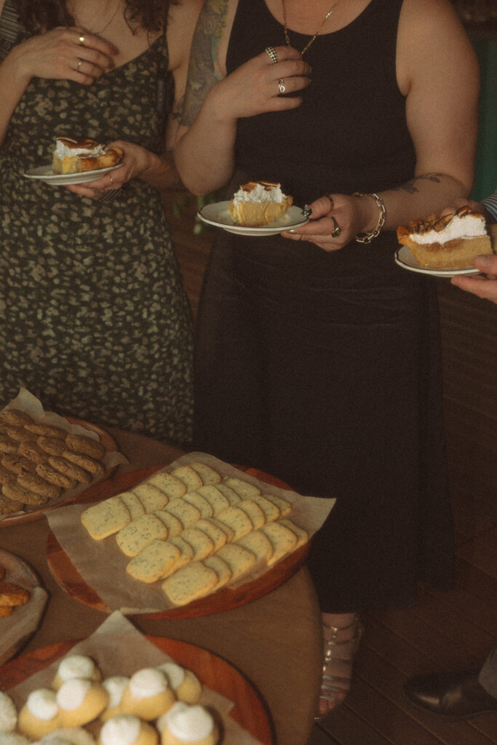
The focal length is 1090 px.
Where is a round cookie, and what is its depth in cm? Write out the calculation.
Position in the image: (148, 694)
Edge pixels: (123, 713), (167, 679)
Apparent size = √((167 − 123)² + (713 − 679)²) = 56 px
Real size ≈ 5.6 cm
Distance from the camera = focal length × real size / apparent size = 1090 × 5.6 / 56 = 109.0 cm
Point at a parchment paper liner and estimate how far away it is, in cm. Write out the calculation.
Position in the image: (114, 562)
Edge pixels: (76, 568), (333, 499)
Apparent size = √((333 − 76)² + (568 − 499)²) = 266 px
Real size ≈ 31.7 cm
Distance from the camera = focal length × real size / apparent size = 1090 × 31.7 / 266 = 129.9 cm
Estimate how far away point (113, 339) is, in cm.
184.7
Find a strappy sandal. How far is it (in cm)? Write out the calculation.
Position in the image: (331, 658)
Edge pixels: (319, 720), (356, 614)
Apparent size = √((356 − 319)² + (720 − 614)²) = 112 px
Real size ≈ 20.3 cm
Distance from the camera = focal length × real size / apparent size = 1090 × 20.3 / 112 = 197.6 cm
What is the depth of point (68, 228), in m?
1.791
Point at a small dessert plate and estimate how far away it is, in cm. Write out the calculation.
Position in the image: (273, 228)
Edge pixels: (199, 216), (306, 222)
Apparent size = √((306 − 199)² + (222 − 216)²) = 107 px
Real size ≈ 15.9 cm
Distance from the camera = focal length × real size / apparent size = 1090 × 15.9 / 107 = 162.0 cm
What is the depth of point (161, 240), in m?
1.868
